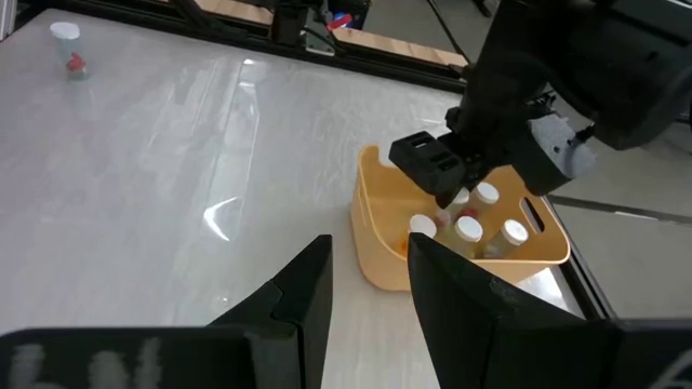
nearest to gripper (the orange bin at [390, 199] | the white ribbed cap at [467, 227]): the white ribbed cap
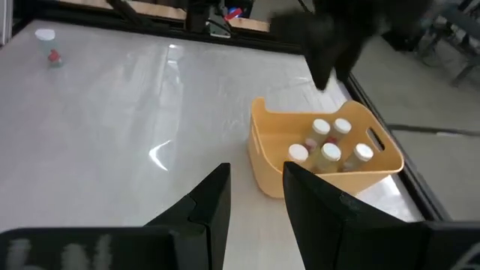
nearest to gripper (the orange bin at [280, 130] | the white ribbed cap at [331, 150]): the white ribbed cap
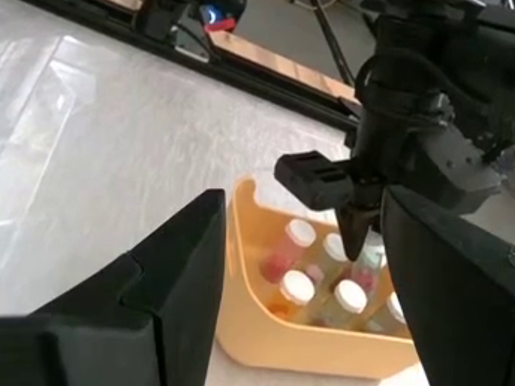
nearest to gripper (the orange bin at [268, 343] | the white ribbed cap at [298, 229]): the orange bin
